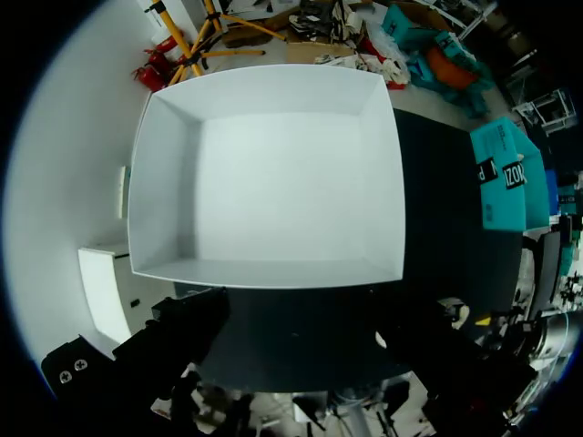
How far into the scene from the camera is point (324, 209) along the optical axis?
0.344 m

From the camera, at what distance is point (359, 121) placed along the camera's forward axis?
33.3 centimetres

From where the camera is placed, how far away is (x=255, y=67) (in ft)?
0.668

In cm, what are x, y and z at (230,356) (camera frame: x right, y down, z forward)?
(-15.4, 30.7, 34.8)

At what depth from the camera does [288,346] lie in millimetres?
349

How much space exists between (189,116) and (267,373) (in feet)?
1.962

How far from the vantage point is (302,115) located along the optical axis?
1.116ft

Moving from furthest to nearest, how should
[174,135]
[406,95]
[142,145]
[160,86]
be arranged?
[406,95]
[160,86]
[174,135]
[142,145]

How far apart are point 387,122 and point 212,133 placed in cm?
32.6

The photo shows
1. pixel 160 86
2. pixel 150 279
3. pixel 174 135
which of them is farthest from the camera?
pixel 160 86

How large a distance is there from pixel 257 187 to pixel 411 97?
5.167ft

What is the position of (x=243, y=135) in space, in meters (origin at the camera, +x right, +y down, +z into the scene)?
(-0.104, -0.174, 0.340)

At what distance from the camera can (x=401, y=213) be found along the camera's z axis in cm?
21.1

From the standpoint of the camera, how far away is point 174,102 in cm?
24.6

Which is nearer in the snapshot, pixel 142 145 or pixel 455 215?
pixel 142 145

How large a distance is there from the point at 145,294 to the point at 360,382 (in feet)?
3.039

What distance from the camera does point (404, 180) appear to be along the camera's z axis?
1.139 feet

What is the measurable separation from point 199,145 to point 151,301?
808 mm

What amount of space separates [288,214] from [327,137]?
0.168 m

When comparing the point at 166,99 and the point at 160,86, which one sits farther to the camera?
the point at 160,86

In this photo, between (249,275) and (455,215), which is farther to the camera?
(455,215)

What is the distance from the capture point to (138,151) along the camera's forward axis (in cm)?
20.7

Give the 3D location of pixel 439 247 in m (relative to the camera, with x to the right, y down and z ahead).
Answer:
(0.325, 0.054, 0.350)
